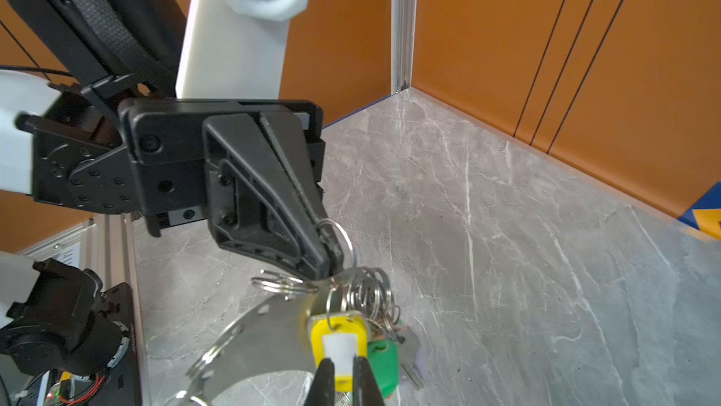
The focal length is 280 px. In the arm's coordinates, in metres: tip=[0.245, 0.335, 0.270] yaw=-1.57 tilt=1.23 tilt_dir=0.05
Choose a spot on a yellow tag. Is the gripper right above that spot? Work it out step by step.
Yellow tag: at (339, 330)
Going straight down, the gripper lands at: (340, 372)
Error right in the picture ≈ 0.000 m
Error up in the picture ≈ 0.011 m
Picture right, in the arm's axes = (cos(yaw), sin(yaw)) = (cos(-1.57), sin(-1.57)) = (0.001, -1.000)
Picture up, in the arm's axes = (-sin(yaw), cos(yaw)) = (1.000, 0.001)
Move = error right × picture right + error up × picture up = 0.000 × (0.001, -1.000) + 0.011 × (1.000, 0.001) = (0.011, 0.000) m
Goal = tip + move = (0.245, 0.335) + (0.011, 0.000) = (0.256, 0.335) m
Distance to move = √(0.011² + 0.000²) = 0.011 m
Lined up (within 0.02 m)? 0.011 < 0.02, so yes
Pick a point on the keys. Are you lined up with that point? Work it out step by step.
Keys: at (383, 358)
Going straight down, the gripper lands at: (340, 372)
Error right in the picture ≈ 0.015 m
Error up in the picture ≈ 0.009 m
Picture right, in the arm's axes = (cos(yaw), sin(yaw)) = (cos(-1.57), sin(-1.57)) = (0.001, -1.000)
Picture up, in the arm's axes = (-sin(yaw), cos(yaw)) = (1.000, 0.001)
Move = error right × picture right + error up × picture up = 0.015 × (0.001, -1.000) + 0.009 × (1.000, 0.001) = (0.009, -0.015) m
Goal = tip + move = (0.245, 0.335) + (0.009, -0.015) = (0.254, 0.320) m
Distance to move = √(0.009² + (-0.015)²) = 0.017 m
Lined up (within 0.02 m)? 0.017 < 0.02, so yes
